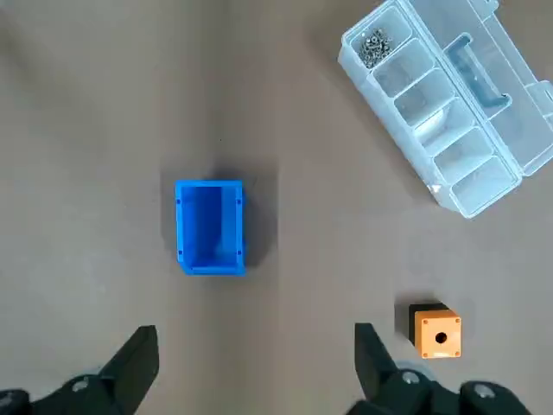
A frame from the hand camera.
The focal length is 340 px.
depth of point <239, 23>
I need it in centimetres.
60 cm.

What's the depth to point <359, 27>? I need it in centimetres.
51 cm.

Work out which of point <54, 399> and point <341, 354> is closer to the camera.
Point <54, 399>.

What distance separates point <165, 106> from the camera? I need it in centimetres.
62 cm.

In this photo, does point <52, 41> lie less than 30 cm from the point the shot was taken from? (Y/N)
N.

